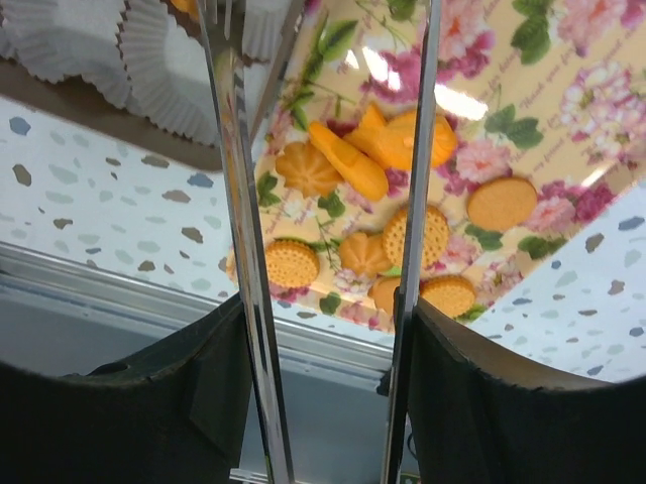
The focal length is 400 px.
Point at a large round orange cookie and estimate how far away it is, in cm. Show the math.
Pixel: (503, 202)
Endpoints: (467, 204), (536, 204)
Apparent size = 536 - 467 = 69 px
Real size ≈ 4.4 cm
Distance from the camera = focal length · real size / apparent size = 400 · 4.4 / 69 = 25.5 cm
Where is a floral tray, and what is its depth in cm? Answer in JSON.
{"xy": [541, 88], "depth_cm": 21.2}
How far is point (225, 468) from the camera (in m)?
0.098
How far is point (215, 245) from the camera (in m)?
0.328
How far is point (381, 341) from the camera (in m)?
0.408
